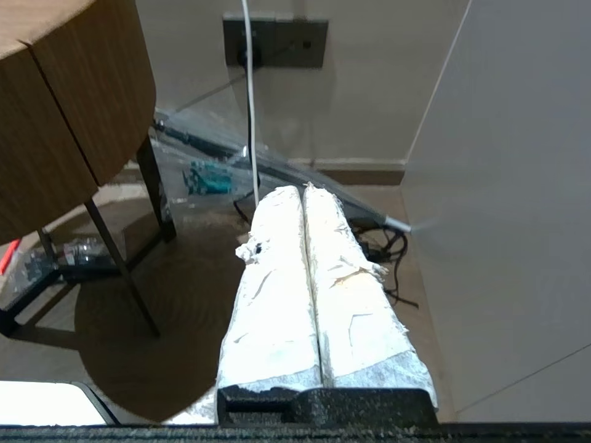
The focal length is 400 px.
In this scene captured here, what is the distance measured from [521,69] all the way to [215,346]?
0.637 m

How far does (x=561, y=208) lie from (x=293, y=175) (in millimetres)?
492

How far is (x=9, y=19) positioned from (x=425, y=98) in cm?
70.0

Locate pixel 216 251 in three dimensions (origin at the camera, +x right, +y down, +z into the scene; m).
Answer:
(-0.173, 0.065, 0.832)

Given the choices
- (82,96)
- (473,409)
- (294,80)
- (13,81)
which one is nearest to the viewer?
(13,81)

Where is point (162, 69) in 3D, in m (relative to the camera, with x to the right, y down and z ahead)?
(-0.247, -0.279, 0.705)

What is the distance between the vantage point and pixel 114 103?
353 millimetres

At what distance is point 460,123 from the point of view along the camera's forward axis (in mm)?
671

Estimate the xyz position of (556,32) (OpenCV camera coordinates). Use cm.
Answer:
(28.3, -20.7, 45.0)

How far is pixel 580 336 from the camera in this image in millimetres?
411

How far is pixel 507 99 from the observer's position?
0.540 meters

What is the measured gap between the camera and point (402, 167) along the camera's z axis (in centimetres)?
93.5

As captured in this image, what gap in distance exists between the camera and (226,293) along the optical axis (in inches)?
30.69

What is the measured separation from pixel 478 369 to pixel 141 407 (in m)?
0.541

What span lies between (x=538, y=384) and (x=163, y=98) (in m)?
0.748

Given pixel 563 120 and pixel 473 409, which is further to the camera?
pixel 473 409

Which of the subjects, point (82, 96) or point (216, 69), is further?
point (216, 69)

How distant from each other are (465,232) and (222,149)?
1.543ft

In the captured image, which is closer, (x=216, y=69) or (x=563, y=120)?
(x=563, y=120)

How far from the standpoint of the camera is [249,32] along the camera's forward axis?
65.0 centimetres

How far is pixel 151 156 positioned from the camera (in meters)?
0.653

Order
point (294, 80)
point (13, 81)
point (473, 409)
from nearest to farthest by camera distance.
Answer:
point (13, 81)
point (473, 409)
point (294, 80)

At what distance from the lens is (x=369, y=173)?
0.942 m
